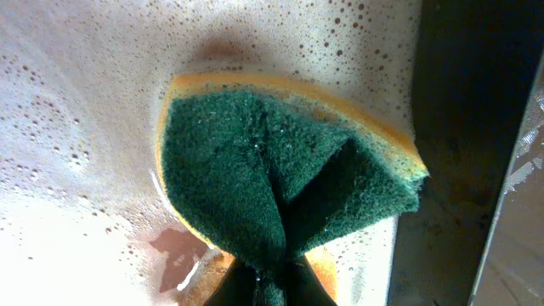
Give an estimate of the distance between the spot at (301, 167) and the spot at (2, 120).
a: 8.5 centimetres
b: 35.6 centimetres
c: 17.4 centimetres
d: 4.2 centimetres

a: 8.5 centimetres

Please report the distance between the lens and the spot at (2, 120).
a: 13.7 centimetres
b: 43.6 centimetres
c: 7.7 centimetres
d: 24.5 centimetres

c: 7.7 centimetres

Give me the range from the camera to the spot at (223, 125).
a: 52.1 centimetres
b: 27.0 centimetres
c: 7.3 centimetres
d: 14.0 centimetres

c: 7.3 centimetres

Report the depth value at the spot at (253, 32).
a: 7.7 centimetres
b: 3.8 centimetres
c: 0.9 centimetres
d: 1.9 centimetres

a: 7.7 centimetres

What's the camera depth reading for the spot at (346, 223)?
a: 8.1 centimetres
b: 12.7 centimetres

a: 8.1 centimetres

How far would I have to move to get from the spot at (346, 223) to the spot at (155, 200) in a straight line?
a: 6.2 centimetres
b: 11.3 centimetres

a: 6.2 centimetres

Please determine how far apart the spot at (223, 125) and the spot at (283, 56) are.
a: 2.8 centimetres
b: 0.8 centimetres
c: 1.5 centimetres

a: 2.8 centimetres

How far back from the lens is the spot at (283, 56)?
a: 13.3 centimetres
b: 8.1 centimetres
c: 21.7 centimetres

b: 8.1 centimetres

